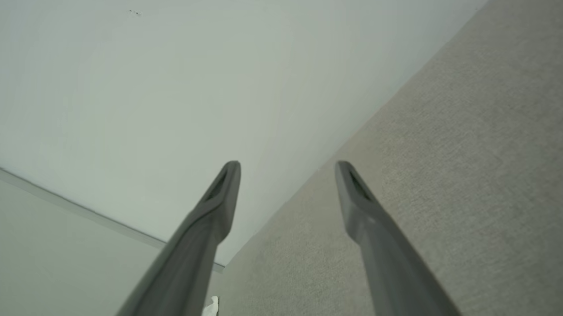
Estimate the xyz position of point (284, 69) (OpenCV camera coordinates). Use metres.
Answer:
(0.008, -0.200, 0.543)

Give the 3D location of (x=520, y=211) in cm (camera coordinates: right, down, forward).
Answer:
(15.8, 3.5, 15.2)

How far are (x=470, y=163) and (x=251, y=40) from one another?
1.532ft

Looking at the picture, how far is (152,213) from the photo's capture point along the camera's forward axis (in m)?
0.878

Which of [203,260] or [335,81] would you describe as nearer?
[203,260]

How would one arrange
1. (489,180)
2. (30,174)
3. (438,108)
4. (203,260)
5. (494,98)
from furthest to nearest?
(30,174) > (438,108) > (494,98) > (489,180) > (203,260)

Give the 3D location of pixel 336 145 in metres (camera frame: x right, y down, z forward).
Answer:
(0.144, -0.032, 0.634)

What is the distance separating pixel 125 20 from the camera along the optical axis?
52.4 cm

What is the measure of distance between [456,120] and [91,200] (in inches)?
43.15

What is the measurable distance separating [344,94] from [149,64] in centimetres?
46.7

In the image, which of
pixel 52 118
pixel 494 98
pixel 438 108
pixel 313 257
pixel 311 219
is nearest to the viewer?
pixel 494 98

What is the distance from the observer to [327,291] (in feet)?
0.884

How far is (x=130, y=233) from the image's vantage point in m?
0.922

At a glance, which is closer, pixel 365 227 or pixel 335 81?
pixel 365 227

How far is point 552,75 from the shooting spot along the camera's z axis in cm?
17.5

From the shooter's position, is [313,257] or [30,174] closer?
[313,257]

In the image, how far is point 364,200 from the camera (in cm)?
8.2

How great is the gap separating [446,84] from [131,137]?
2.480 ft

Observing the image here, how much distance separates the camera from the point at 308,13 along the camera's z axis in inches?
18.77

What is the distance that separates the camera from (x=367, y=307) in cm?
21.5

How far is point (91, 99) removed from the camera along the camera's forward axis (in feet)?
2.112

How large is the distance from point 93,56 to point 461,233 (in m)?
0.776

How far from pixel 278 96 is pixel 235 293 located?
445 millimetres
